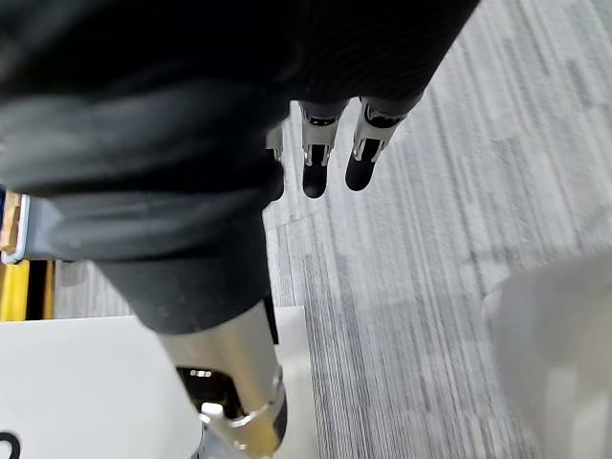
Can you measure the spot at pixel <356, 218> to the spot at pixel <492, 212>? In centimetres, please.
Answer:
26.7
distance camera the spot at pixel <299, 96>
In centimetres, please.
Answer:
7.1
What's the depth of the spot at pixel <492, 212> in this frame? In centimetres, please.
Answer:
49.8
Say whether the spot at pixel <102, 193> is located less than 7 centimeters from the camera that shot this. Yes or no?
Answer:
yes
